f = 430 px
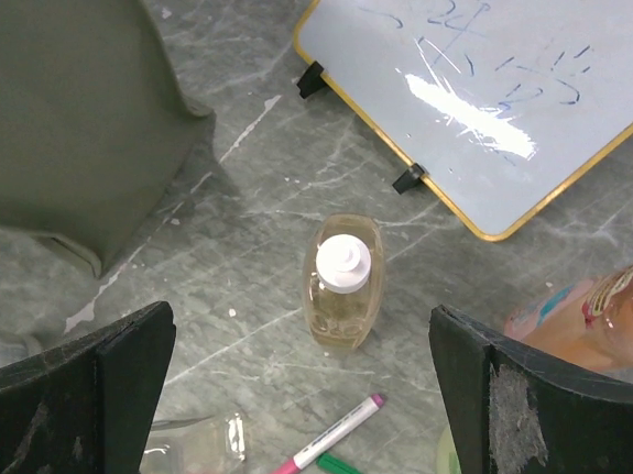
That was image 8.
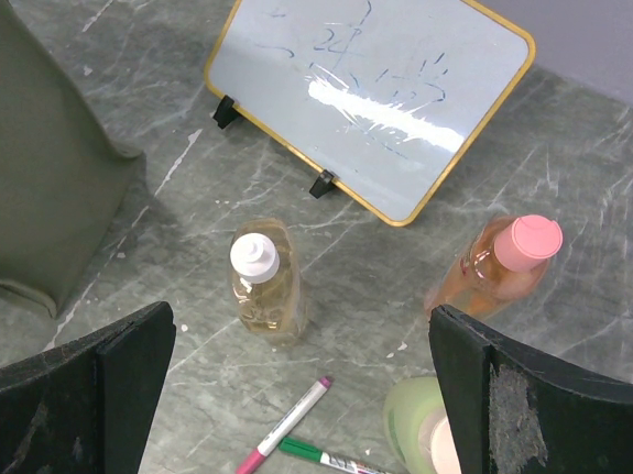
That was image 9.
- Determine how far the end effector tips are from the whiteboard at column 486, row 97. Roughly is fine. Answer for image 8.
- Straight-line range from the fingertips to the whiteboard at column 486, row 97: 31 cm.
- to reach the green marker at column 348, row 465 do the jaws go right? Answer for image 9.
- yes
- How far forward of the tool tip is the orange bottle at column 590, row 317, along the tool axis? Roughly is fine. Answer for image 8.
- The remaining forward travel before the fingers are even with the orange bottle at column 590, row 317 is 5 cm.
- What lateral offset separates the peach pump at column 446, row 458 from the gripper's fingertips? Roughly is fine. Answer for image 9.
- The left-right offset of the peach pump at column 446, row 458 with respect to the end effector is 8 cm right.
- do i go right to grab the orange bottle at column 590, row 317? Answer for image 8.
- yes
